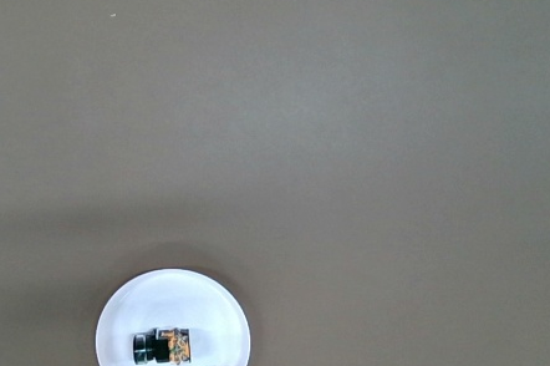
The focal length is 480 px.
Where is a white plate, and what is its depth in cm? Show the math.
Location: (130, 316)
Opposite edges: (96, 342), (250, 342)
Apparent span = 250 - 96 = 154 px
True span ≈ 18.5 cm
Distance = focal length * true span / apparent span = 480 * 18.5 / 154 = 57.7 cm
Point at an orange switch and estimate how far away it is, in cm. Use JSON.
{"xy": [162, 349], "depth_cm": 56.1}
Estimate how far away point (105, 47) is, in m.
0.538
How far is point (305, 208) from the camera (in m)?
0.570
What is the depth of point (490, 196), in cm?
57.1
